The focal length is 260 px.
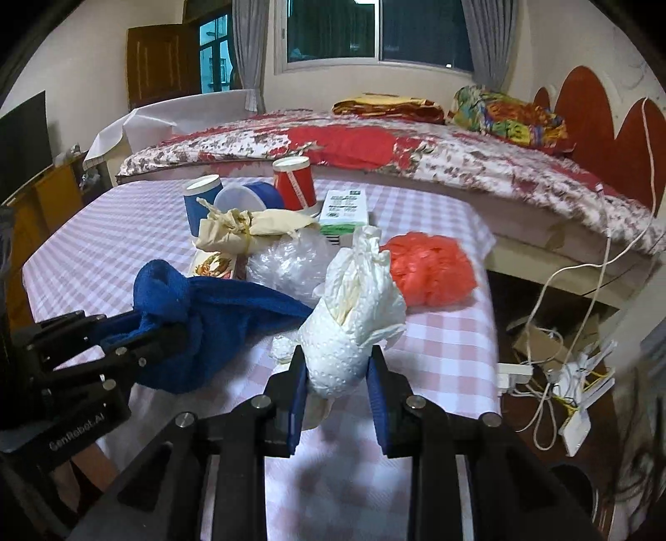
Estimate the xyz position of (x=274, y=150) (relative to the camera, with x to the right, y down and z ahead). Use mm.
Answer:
(-138, -308, 505)

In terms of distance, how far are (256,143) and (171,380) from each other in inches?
22.28

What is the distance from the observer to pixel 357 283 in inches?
3.94

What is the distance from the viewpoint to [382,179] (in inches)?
18.26

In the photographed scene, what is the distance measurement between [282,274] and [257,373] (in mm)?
79

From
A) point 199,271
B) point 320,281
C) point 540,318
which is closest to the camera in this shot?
point 320,281

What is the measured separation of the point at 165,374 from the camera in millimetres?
127

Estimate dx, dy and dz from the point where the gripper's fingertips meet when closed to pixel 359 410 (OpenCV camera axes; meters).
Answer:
(0.014, 0.042, 0.021)

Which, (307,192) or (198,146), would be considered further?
(198,146)

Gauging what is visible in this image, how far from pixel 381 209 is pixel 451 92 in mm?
1881

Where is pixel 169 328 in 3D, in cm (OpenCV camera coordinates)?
(-9.6, 2.4, 12.3)

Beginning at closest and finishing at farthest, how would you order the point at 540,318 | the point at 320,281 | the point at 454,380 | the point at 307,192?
the point at 454,380
the point at 320,281
the point at 307,192
the point at 540,318

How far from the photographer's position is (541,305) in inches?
26.26

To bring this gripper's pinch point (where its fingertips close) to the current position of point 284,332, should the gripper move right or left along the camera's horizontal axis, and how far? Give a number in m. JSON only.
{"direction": "left", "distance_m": 0.043}

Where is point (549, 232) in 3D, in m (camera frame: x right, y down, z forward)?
(0.462, -0.119, 0.402)

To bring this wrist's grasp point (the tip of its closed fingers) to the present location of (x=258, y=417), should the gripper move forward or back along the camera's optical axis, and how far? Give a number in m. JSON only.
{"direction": "back", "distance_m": 0.062}

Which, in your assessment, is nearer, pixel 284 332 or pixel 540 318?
pixel 284 332

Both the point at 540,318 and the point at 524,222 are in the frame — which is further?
the point at 540,318

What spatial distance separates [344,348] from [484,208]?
18.86 inches

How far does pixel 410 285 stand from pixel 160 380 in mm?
189

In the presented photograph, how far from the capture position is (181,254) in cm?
30.1

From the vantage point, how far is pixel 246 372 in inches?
6.81

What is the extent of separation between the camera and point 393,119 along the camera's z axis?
815 mm

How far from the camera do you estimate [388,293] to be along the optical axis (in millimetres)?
99

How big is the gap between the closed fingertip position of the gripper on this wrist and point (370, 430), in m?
0.056

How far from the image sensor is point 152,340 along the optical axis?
11.1 cm

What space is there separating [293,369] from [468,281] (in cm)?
16.9
